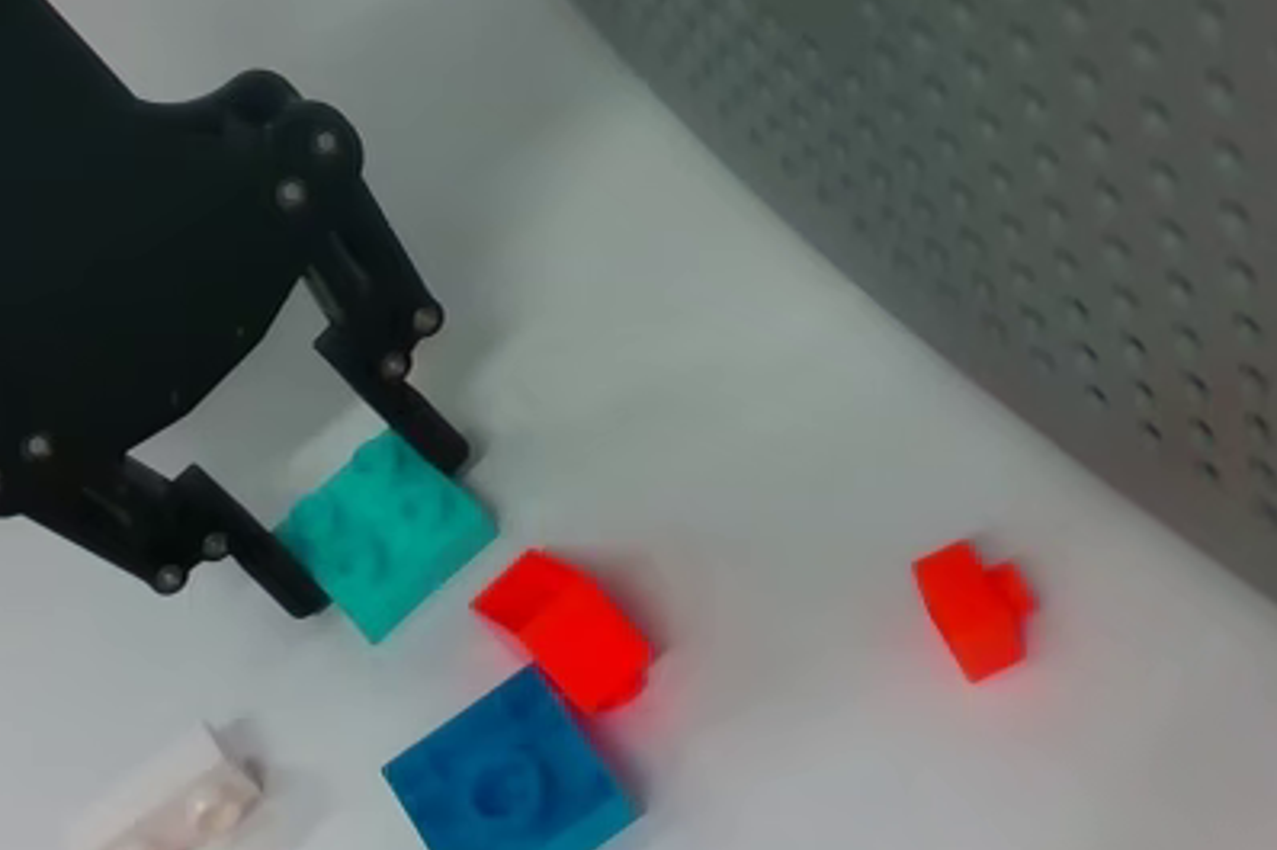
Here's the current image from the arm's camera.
Prompt: 2 centimeters of clearance, enough for the teal block at [396, 537]?
Response: no

Prompt: How far is the grey-green storage bin at [1089, 88] from me, looking through this camera in centimetres? Round it. Digits only.
Response: 23

Prompt: Give the depth of the teal block at [396, 537] relative to the camera. Report lengths in centimetres. Round it. Digits only.
Response: 36

Prompt: Next, the distance between the teal block at [396, 537] and the grey-green storage bin at [1089, 88]. Report lengths in centimetres. Round it. Digits only.
Response: 17

